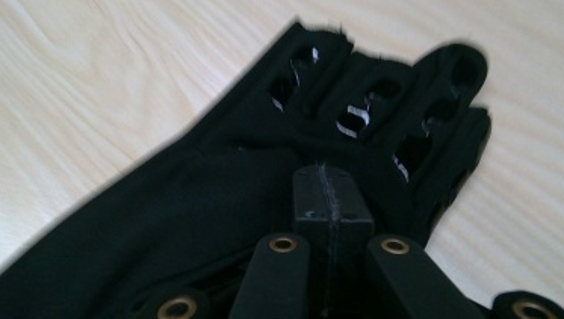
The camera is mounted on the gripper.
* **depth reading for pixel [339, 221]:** 3 inches
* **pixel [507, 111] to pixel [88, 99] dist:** 7 inches
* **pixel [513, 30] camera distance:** 7 inches
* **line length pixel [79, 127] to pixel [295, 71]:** 4 inches
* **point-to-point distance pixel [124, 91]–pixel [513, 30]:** 8 inches
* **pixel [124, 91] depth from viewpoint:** 6 inches
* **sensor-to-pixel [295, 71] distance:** 6 inches
